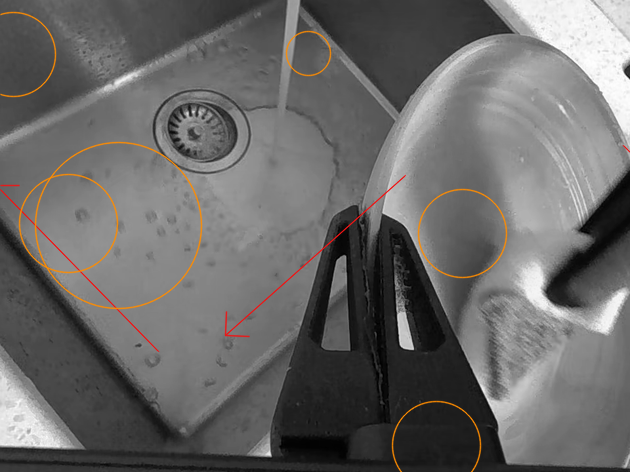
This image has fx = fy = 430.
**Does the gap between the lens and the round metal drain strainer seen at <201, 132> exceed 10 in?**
yes

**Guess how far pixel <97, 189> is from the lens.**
18.5 in

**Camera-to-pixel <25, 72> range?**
16.7 in

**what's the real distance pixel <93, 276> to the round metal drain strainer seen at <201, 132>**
8.3 in

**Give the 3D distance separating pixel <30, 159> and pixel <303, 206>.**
12.0 in

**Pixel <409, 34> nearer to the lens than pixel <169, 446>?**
no

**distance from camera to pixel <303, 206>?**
21.2 in

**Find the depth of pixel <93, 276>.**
17.4 in

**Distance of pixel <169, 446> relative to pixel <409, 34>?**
21.0 in

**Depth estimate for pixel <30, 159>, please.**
18.1 in

